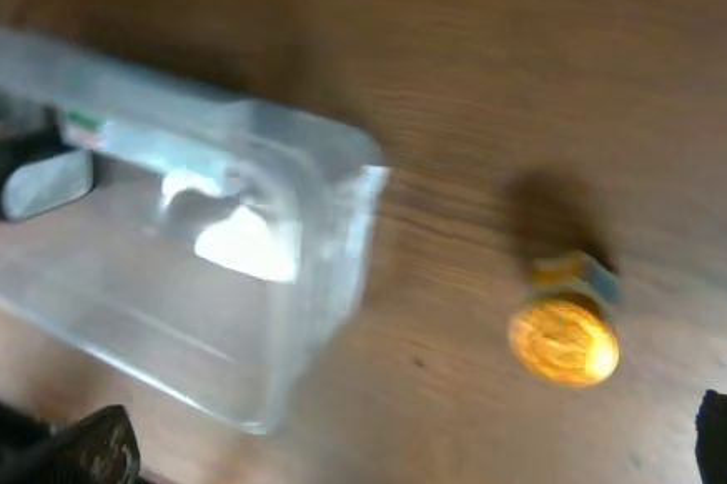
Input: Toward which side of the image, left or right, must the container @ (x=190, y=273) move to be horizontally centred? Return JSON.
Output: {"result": "right"}
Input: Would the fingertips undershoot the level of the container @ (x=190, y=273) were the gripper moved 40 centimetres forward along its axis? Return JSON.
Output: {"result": false}
